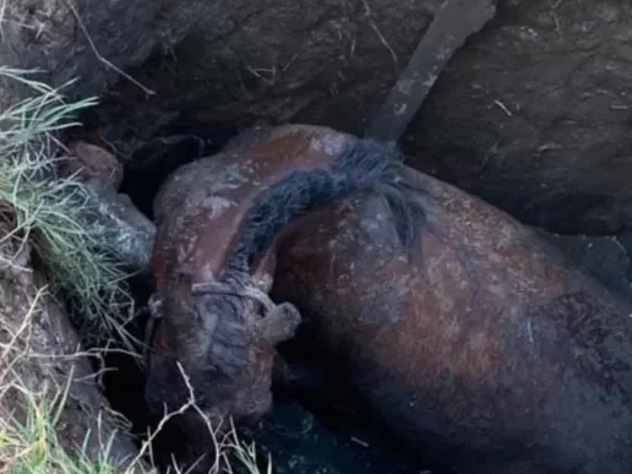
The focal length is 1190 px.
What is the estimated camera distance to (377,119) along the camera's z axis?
3.61m

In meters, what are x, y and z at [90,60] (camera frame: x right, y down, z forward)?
(-0.56, -0.44, 2.92)

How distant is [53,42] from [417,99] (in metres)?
1.21

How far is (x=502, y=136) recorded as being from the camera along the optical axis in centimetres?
375

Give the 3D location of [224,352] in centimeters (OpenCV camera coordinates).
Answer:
(-20, 25, 259)

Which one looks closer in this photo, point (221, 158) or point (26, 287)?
point (26, 287)

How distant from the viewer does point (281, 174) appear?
2.81 m

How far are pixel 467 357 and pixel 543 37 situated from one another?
970 millimetres

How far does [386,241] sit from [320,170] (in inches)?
9.7

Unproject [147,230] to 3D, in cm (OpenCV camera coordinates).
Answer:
(-39, -1, 276)

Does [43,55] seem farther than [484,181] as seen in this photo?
No

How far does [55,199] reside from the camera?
2462mm

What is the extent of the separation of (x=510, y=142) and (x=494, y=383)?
99 cm

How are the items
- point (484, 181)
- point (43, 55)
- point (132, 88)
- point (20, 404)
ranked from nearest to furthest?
point (20, 404) → point (43, 55) → point (132, 88) → point (484, 181)

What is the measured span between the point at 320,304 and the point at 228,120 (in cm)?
86

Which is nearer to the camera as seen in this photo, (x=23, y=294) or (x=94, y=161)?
(x=23, y=294)

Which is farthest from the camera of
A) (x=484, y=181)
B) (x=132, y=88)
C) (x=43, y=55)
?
(x=484, y=181)

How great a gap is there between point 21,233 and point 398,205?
101cm

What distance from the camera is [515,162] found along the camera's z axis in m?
3.82

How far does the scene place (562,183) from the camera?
388cm

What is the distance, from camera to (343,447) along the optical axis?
11.6ft

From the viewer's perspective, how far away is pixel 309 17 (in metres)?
3.36

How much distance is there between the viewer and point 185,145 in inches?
138
